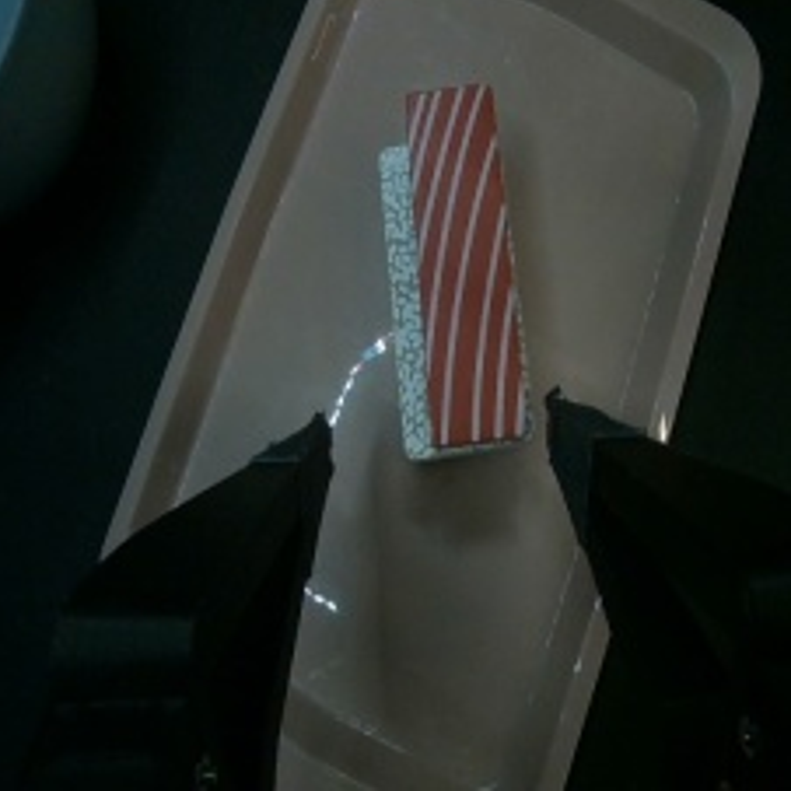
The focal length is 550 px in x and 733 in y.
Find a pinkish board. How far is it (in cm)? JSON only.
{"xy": [631, 145], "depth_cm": 19.1}
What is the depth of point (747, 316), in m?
0.18
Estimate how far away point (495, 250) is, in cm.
15.5
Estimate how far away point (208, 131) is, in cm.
20.6
